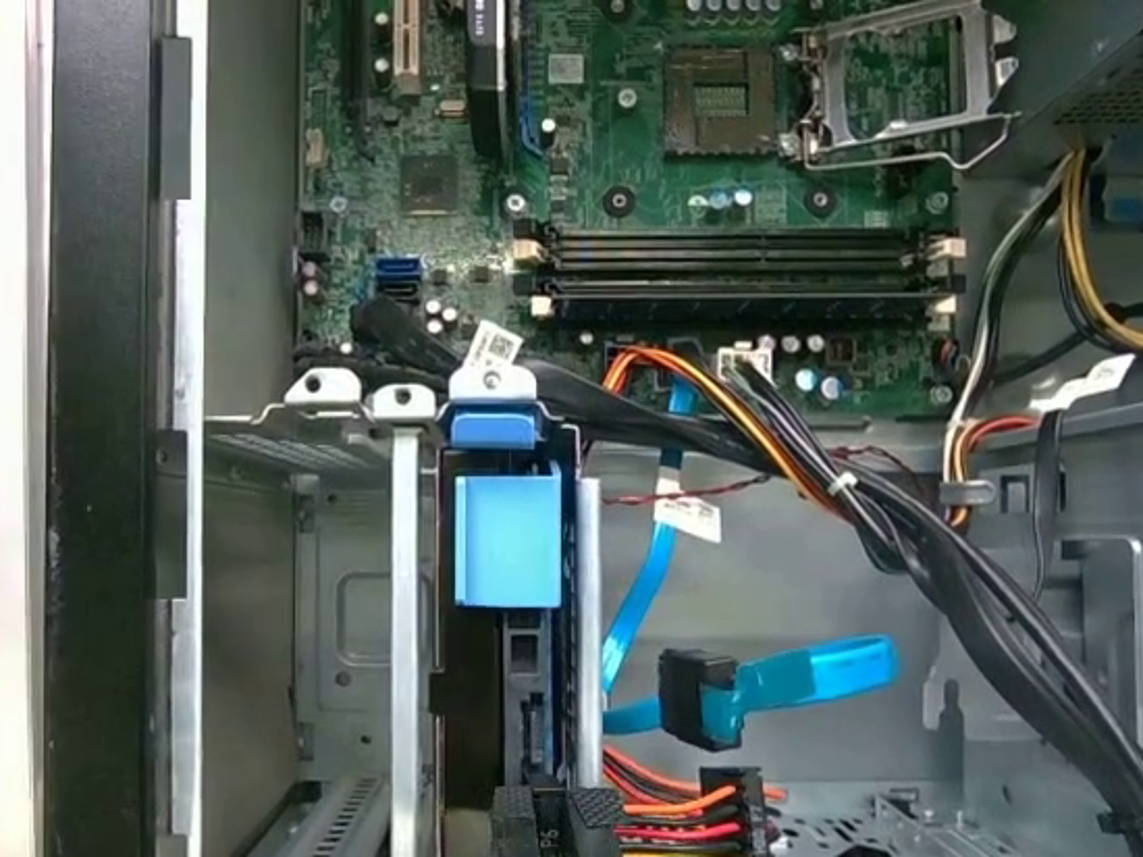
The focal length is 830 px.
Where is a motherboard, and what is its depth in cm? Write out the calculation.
Position in the image: (578, 175)
Edges: (302, 193), (954, 210)
Apparent size = sqrt((954 - 302)^2 + (210 - 193)^2) = 652 px
Real size: about 24.3 cm
Distance from the camera = focal length * real size / apparent size = 830 * 24.3 / 652 = 30.9 cm
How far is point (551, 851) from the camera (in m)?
0.149
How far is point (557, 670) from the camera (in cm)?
17.4
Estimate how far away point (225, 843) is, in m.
0.216
